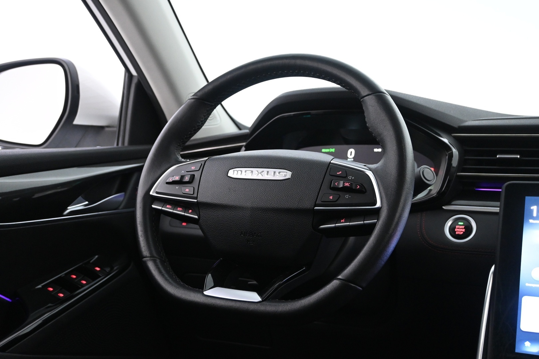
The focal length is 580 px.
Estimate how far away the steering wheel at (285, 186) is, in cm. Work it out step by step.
Edges: (136, 191), (413, 190)
Real span ≈ 35.5 cm
Span in the image = √((413 − 136)² + (191 − 190)²) = 277 px
Depth = focal length × real span / span in the image = 580 × 35.5 / 277 = 74.3 cm
